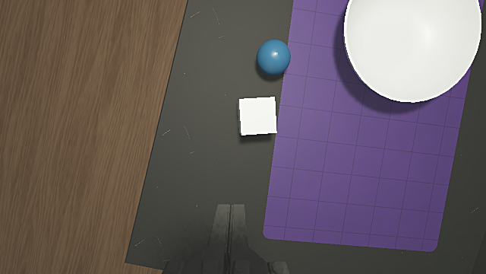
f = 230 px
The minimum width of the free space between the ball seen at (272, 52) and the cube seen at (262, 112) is 3 cm.
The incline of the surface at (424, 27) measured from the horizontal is 34°.
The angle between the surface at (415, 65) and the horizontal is 33°.
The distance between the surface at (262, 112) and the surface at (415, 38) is 24 cm.
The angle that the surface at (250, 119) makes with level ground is 0°.
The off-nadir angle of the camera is 6°.
